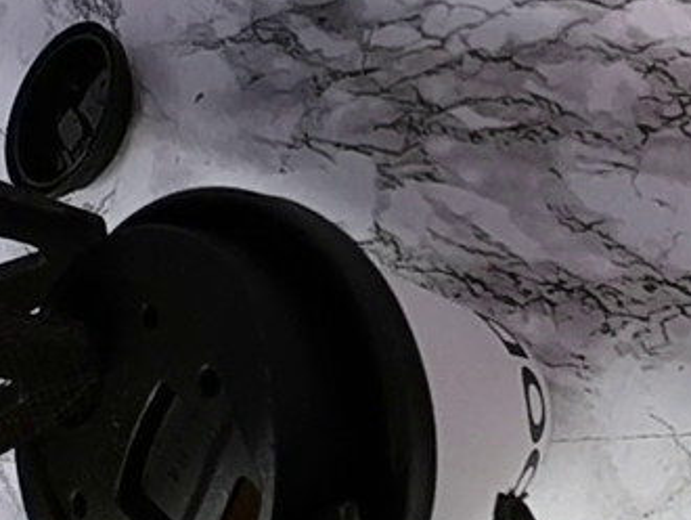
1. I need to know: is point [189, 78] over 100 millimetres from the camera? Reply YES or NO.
YES
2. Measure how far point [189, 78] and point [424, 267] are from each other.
147 millimetres
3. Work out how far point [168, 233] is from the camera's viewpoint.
115 millimetres
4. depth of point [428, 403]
104 millimetres
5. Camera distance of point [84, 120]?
344 millimetres
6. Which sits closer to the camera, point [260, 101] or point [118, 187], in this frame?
Point [260, 101]
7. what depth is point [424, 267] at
226 millimetres
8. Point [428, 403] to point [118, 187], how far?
253 millimetres
